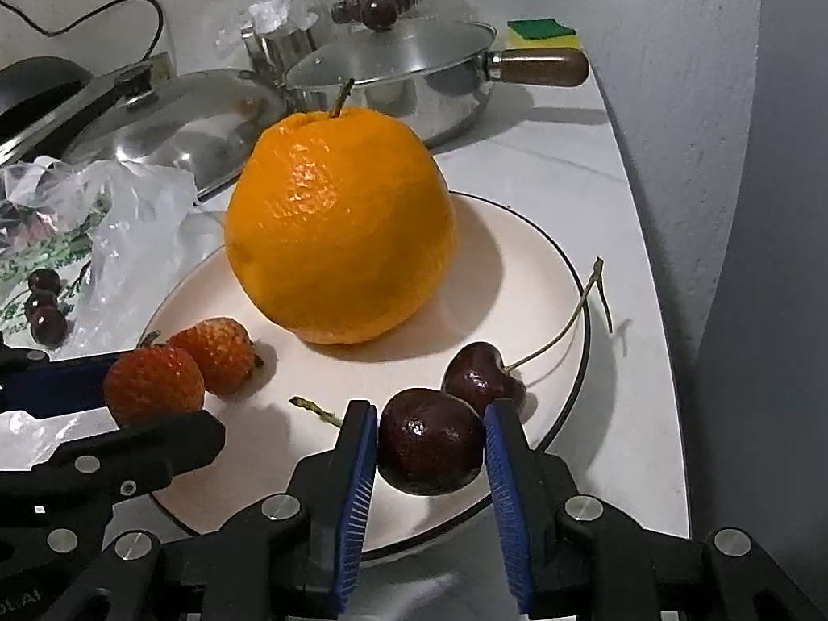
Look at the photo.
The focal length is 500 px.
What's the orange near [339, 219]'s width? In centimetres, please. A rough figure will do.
8 centimeters wide.

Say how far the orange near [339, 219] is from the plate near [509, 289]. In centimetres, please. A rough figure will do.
Looks like 9 centimeters.

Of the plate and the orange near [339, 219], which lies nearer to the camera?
The orange sits closer.

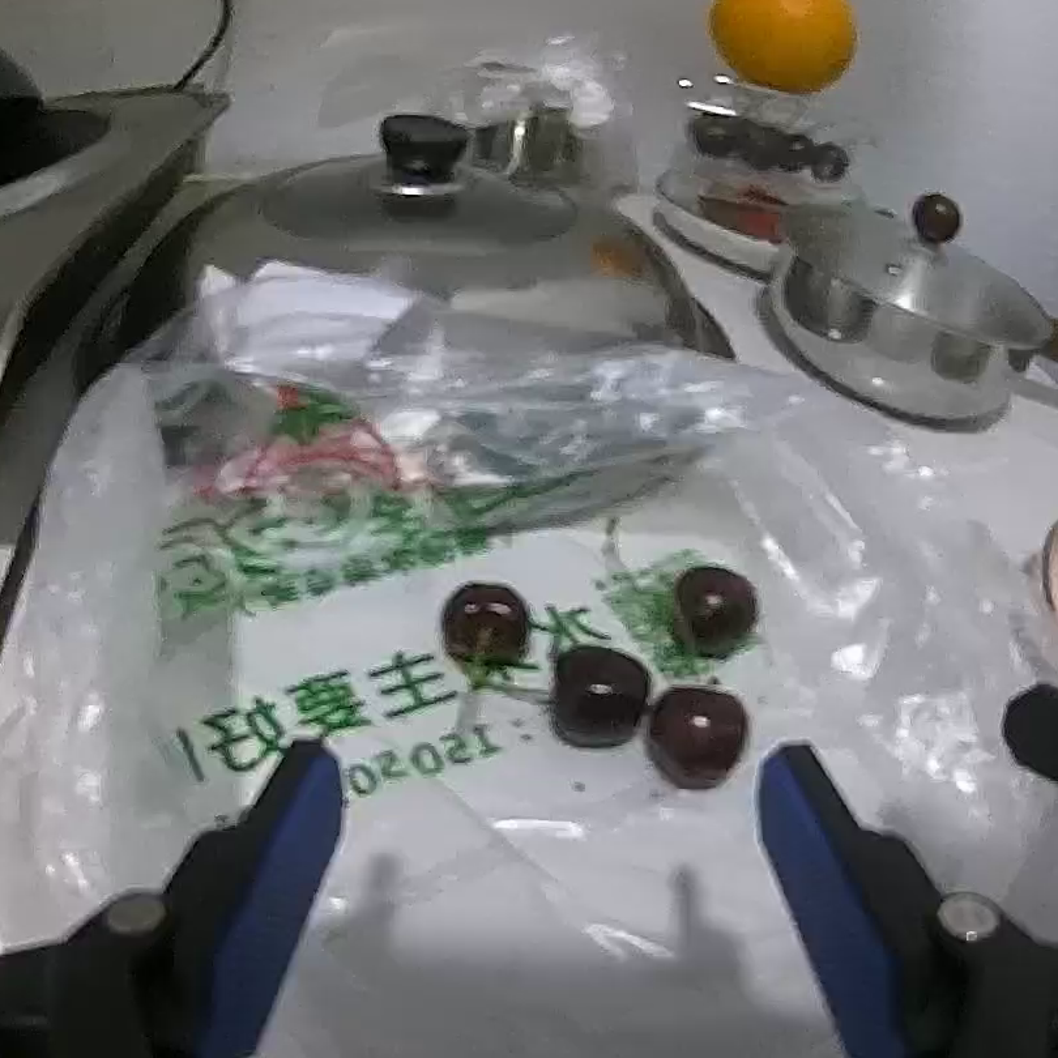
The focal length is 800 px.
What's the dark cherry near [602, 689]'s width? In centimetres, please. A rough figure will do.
3 centimeters wide.

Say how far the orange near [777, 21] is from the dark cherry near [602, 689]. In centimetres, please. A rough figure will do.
Looks like 42 centimeters.

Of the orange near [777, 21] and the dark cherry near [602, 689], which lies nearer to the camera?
The dark cherry sits closer.

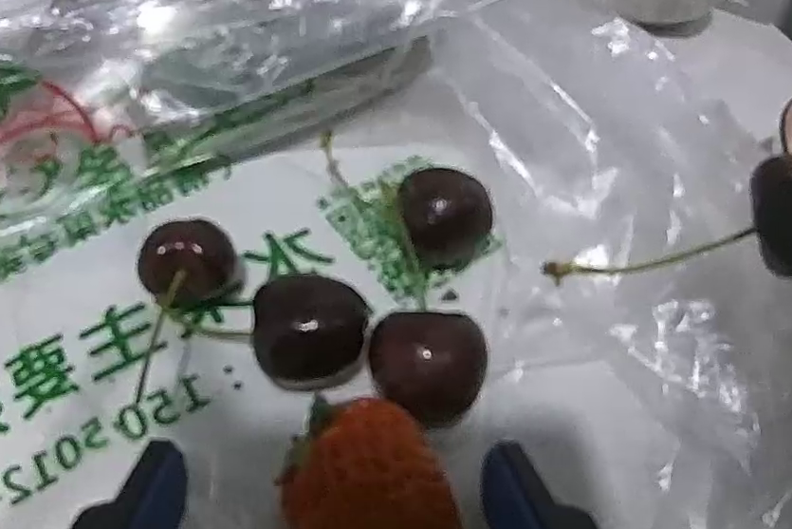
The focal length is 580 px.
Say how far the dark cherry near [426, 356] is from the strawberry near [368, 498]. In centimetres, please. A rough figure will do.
Looks like 4 centimeters.

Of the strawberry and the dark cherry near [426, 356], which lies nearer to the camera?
The strawberry sits closer.

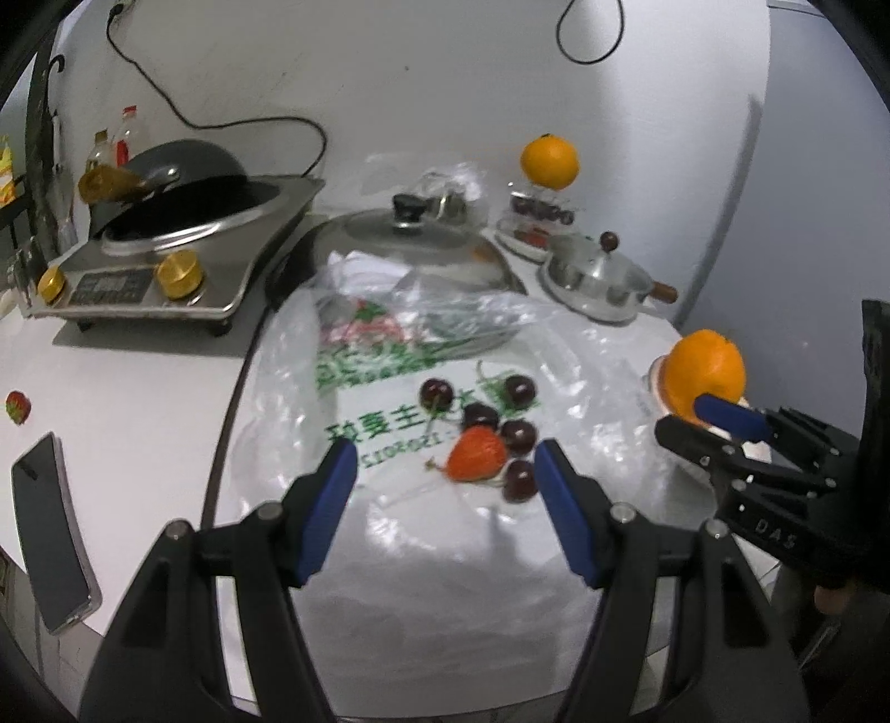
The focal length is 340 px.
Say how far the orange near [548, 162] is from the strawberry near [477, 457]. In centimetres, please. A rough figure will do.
Looks like 45 centimeters.

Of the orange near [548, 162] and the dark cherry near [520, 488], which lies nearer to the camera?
The dark cherry sits closer.

